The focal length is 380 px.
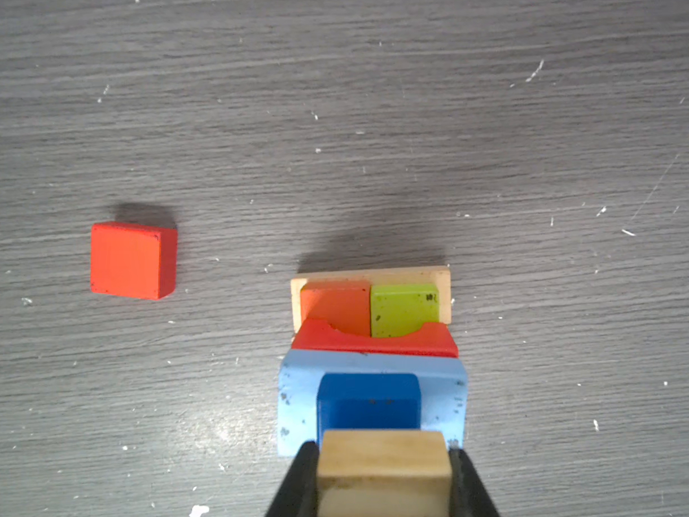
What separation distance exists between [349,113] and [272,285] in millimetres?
87

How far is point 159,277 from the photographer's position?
188mm

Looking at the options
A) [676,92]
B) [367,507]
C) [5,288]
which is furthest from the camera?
[5,288]

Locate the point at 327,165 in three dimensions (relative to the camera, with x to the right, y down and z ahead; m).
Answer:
(-0.007, -0.042, 0.184)

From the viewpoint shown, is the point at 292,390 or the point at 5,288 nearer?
the point at 292,390

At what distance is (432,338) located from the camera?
14.3 cm

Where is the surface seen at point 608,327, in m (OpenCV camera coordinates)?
(0.136, 0.033, 0.178)

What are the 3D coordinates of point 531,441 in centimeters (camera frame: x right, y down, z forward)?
(10.1, 9.2, 19.3)

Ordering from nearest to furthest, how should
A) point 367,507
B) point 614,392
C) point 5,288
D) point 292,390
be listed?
1. point 367,507
2. point 292,390
3. point 614,392
4. point 5,288

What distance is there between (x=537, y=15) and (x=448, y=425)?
170mm

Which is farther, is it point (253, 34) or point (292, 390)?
point (253, 34)

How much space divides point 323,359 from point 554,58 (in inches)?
6.35

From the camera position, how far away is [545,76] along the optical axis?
6.45 inches

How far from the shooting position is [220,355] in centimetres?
20.7

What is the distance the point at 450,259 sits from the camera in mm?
184

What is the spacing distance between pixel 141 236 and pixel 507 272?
0.17 metres

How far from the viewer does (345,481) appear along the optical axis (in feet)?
0.26

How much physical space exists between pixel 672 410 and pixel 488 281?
0.398ft

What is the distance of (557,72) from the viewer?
0.534 feet

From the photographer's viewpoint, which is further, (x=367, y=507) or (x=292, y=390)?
(x=292, y=390)

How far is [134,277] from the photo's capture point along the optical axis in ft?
0.61

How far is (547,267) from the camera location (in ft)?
0.58

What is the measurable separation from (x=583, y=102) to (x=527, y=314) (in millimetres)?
100
